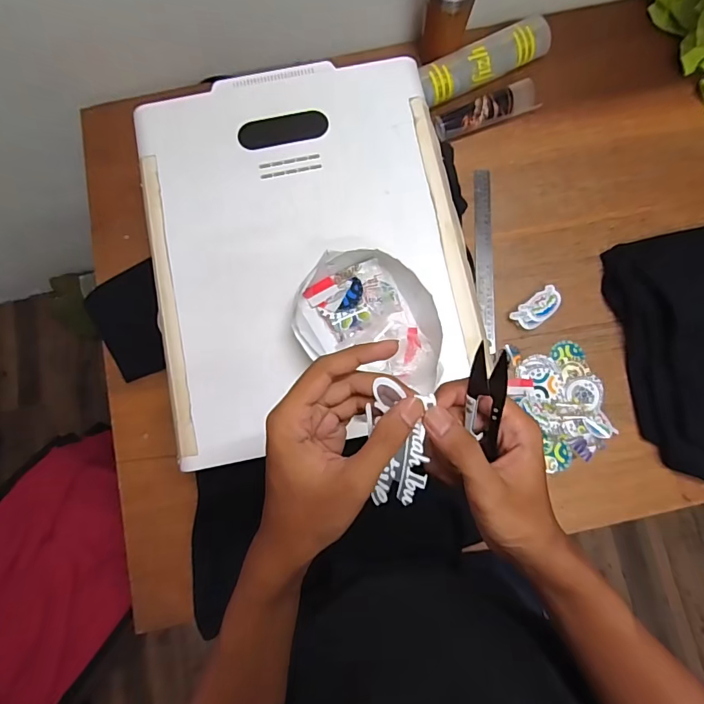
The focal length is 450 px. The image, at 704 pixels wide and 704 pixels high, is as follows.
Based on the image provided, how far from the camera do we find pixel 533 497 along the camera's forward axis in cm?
28.7

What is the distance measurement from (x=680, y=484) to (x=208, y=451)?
0.692 metres

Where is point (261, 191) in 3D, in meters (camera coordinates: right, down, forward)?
(-0.120, -0.212, 0.590)

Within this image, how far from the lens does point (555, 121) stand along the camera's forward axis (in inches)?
31.15

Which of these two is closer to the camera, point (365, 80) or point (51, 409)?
point (365, 80)

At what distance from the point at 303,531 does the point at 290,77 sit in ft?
1.988

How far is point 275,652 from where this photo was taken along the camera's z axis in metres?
0.311

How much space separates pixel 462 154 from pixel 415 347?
429mm

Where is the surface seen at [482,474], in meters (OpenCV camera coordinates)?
(0.081, 0.076, 0.276)

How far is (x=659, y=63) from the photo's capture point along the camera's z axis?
799mm

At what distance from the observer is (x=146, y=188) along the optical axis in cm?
59.5

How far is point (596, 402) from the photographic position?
0.694 m

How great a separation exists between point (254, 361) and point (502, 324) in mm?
407

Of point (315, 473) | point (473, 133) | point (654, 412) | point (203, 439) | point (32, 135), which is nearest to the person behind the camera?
point (315, 473)

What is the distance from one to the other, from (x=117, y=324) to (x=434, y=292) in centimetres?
50.9

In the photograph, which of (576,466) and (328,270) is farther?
(576,466)

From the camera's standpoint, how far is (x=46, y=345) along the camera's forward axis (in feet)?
5.102

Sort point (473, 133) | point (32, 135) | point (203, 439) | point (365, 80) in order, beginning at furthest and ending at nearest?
1. point (32, 135)
2. point (473, 133)
3. point (365, 80)
4. point (203, 439)

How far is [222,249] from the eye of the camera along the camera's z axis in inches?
22.67

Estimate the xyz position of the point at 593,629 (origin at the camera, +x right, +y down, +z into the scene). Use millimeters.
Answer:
(164, 188, 302)

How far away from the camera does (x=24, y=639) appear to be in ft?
2.584

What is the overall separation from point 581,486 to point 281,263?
557 mm
